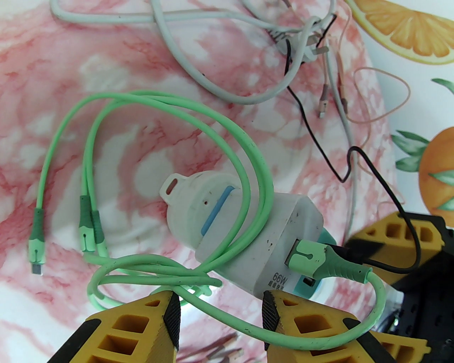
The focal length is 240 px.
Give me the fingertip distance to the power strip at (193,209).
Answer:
4.6 centimeters
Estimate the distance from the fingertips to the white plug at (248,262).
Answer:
2.1 centimeters
